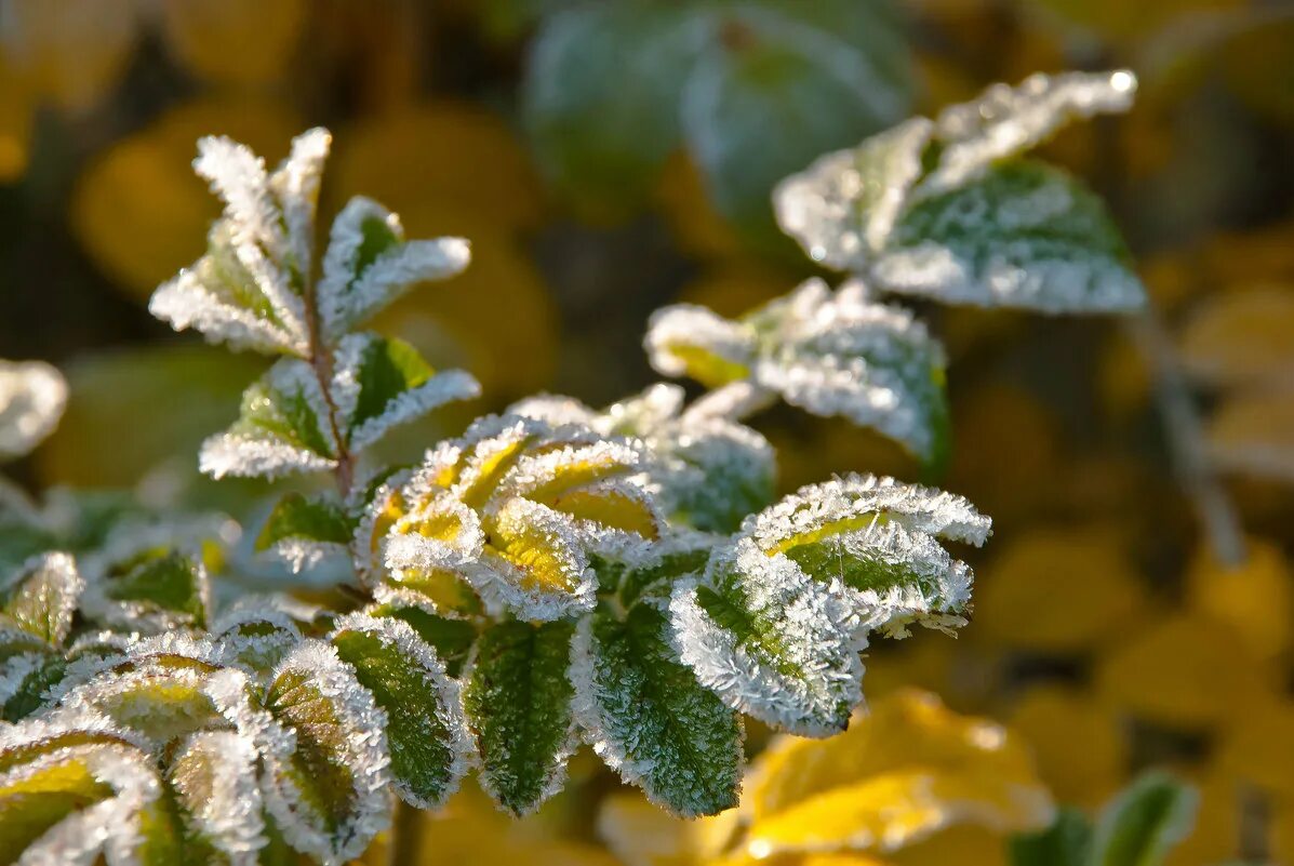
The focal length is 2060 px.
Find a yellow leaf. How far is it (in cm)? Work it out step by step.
Position in the image: (892, 782)
Edge pixels: (744, 800), (1031, 764)
Apparent size = √((1031 − 744)² + (800 − 764)²) = 289 px
Actual size ≈ 2.7 cm
Depth = focal length × actual size ÷ apparent size = 2060 × 2.7 ÷ 289 = 19.2 cm
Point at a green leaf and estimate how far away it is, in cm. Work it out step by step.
Position in the image: (1013, 244)
Edge pixels: (889, 240), (1128, 253)
Apparent size = √((1128 − 889)² + (253 − 240)²) = 239 px
Actual size ≈ 2.2 cm
Depth = focal length × actual size ÷ apparent size = 2060 × 2.2 ÷ 239 = 19.0 cm
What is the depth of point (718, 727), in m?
0.14
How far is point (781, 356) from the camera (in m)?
0.19
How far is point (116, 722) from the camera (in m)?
0.14
